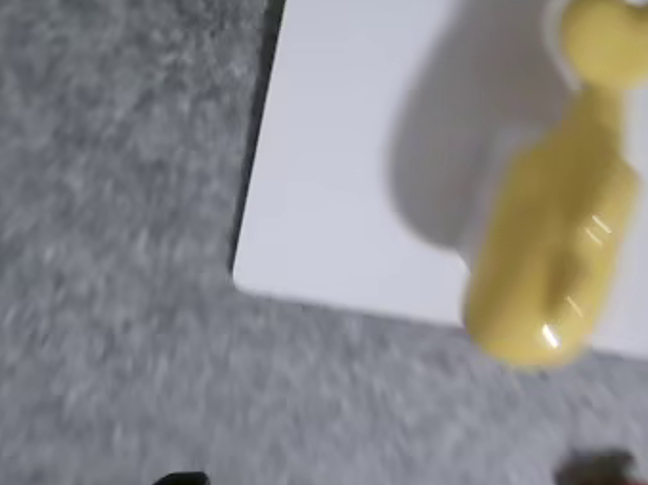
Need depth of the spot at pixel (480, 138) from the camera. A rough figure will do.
About 18 cm

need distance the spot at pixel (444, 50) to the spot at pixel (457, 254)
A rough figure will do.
About 7 cm

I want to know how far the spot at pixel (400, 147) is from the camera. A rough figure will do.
About 18 cm

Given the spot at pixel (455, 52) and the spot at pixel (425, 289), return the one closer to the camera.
The spot at pixel (455, 52)

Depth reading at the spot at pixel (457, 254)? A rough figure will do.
About 19 cm

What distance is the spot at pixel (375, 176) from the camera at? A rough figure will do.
About 18 cm

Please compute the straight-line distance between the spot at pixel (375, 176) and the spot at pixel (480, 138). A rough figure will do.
About 4 cm

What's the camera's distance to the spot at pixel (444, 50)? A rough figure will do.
About 17 cm

